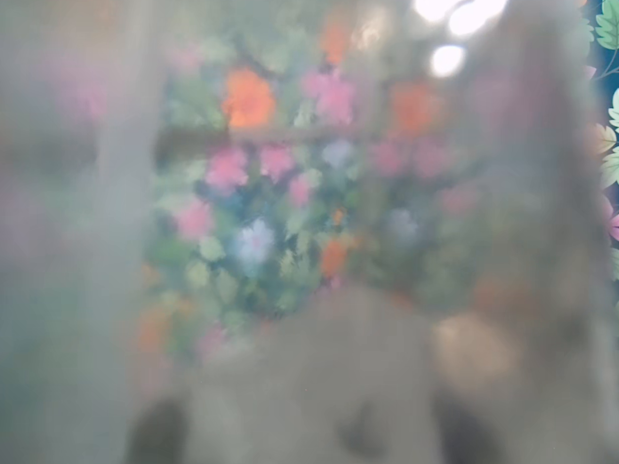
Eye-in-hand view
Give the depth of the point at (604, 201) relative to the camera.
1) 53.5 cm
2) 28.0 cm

1

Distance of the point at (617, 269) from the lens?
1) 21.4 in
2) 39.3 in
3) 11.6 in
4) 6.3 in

1

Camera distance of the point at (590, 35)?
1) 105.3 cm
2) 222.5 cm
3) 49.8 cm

3

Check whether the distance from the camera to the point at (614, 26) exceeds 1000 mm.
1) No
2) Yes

1

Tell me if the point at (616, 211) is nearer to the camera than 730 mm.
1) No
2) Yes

2

